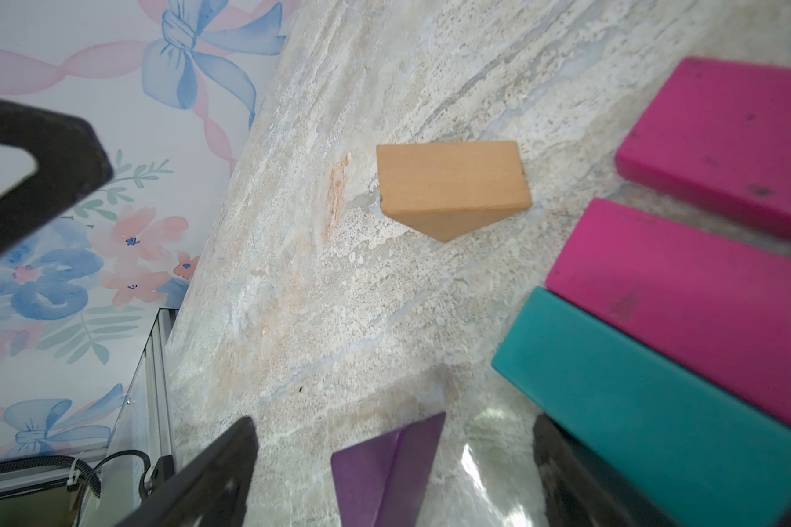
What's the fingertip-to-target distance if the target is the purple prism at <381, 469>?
The purple prism at <381, 469> lies roughly 2 centimeters from the fingertips.

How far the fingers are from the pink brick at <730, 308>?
The pink brick at <730, 308> sits 9 centimeters from the gripper's fingertips.

